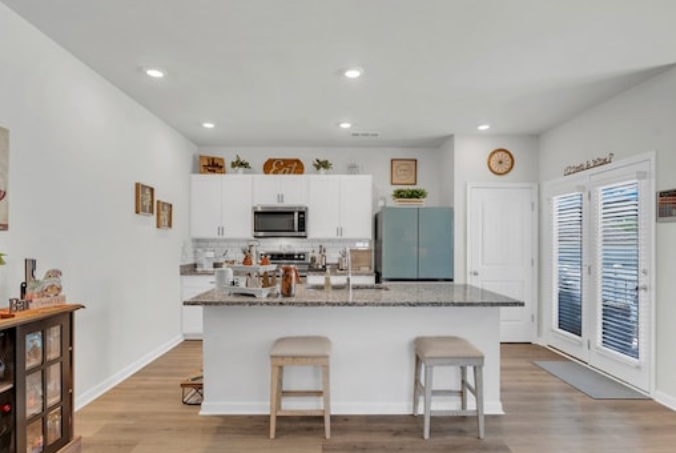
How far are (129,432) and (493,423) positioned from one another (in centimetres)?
249

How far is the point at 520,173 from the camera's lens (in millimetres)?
5195

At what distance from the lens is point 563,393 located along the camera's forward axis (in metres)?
3.43

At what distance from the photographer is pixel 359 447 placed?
8.15 feet

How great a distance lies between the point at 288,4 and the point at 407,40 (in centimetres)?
85

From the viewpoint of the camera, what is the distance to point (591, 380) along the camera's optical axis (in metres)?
3.75

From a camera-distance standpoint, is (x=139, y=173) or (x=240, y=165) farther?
(x=240, y=165)

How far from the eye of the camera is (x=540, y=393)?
3423 mm

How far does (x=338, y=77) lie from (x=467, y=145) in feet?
8.02

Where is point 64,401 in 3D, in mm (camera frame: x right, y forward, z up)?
(-1580, 2283, -1011)

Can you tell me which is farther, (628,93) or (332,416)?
(628,93)

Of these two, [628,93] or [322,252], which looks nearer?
[628,93]

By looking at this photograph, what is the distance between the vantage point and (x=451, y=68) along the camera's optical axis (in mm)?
3228

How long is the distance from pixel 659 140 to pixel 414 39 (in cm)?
220

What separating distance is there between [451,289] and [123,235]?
2.93m

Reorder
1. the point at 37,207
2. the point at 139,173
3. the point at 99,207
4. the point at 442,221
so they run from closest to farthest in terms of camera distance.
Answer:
the point at 37,207 < the point at 99,207 < the point at 139,173 < the point at 442,221

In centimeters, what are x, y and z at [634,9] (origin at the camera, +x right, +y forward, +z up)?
(170, 246, 124)

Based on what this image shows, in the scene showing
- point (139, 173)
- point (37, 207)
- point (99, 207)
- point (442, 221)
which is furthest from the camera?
point (442, 221)

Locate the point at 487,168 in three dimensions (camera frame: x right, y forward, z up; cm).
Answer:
(186, 519, 72)

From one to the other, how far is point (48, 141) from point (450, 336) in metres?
3.12

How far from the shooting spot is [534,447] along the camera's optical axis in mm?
2528

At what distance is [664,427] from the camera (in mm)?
2833

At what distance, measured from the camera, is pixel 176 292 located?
16.3ft
